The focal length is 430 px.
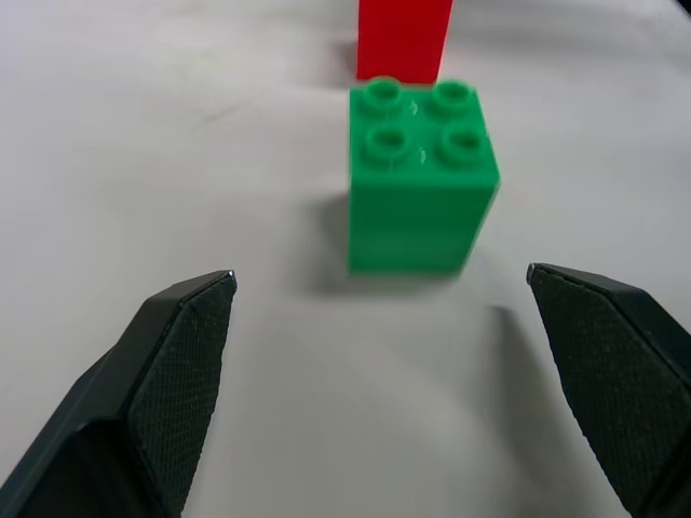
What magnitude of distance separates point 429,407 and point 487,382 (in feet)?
0.050

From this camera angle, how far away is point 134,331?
67 millimetres

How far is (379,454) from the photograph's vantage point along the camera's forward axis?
0.090 metres

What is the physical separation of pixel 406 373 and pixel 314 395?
2.2 centimetres

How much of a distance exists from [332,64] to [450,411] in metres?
0.134

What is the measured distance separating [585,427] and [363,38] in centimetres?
13.2

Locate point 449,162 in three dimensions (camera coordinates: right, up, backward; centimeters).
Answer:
(2.2, 2.1, -9.0)

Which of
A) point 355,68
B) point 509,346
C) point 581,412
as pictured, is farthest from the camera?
point 355,68

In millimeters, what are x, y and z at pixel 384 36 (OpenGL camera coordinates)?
(13, 76, -143)

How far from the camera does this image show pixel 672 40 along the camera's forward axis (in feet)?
0.593

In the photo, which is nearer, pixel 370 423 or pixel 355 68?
pixel 370 423

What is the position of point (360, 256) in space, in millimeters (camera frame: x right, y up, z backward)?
(4, 1, -107)

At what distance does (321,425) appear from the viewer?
0.302 feet

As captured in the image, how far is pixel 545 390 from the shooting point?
0.097m

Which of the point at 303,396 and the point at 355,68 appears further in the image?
the point at 355,68

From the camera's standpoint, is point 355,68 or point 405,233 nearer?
point 405,233

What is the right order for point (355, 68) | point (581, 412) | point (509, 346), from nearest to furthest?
point (581, 412)
point (509, 346)
point (355, 68)

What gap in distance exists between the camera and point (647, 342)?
63 millimetres

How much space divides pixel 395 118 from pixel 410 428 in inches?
2.77

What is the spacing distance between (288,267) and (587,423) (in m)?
0.075

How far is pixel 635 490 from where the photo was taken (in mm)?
65

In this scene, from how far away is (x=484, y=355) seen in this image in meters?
0.102

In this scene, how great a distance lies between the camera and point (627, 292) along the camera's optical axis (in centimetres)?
7.2
